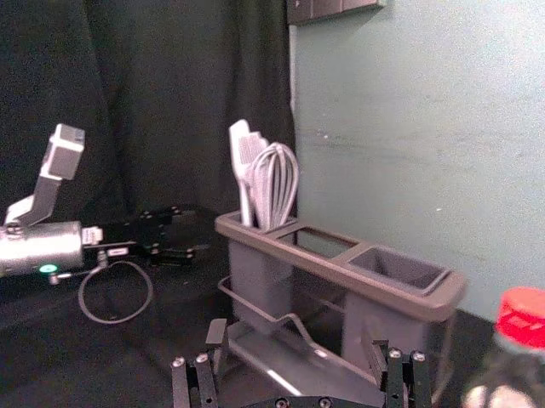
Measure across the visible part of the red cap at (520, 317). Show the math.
Real span ~ 3.2 cm
Edge pixels: (520, 287), (520, 343)
Span in pixels = 343 - 287 = 56 px
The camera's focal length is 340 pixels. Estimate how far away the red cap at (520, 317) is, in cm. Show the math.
Depth = focal length * real span / span in pixels = 340 * 3.2 / 56 = 19.4 cm
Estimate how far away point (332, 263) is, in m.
0.259
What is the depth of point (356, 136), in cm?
84.2
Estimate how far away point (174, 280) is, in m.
0.539
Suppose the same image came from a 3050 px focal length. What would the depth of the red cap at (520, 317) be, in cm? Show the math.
Depth = focal length * real span / span in pixels = 3050 * 3.2 / 56 = 174.3 cm
